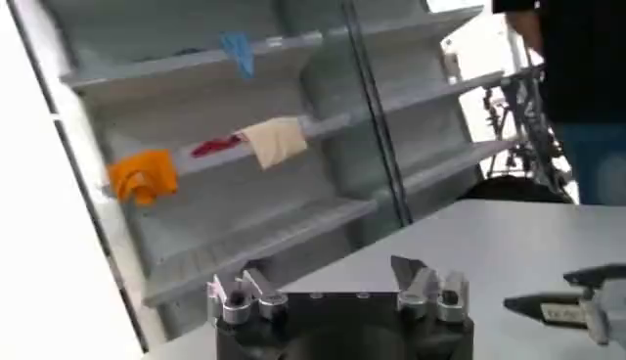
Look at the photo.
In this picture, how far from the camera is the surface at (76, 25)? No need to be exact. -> approx. 1.3 m
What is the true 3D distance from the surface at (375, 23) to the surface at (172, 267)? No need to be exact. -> approx. 1.3 m
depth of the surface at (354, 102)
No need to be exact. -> approx. 1.3 m
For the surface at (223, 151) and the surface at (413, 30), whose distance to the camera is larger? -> the surface at (413, 30)
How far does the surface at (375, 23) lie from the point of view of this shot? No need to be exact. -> approx. 1.4 m
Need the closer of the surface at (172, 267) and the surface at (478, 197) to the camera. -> the surface at (172, 267)
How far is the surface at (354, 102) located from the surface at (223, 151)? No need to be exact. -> approx. 0.5 m
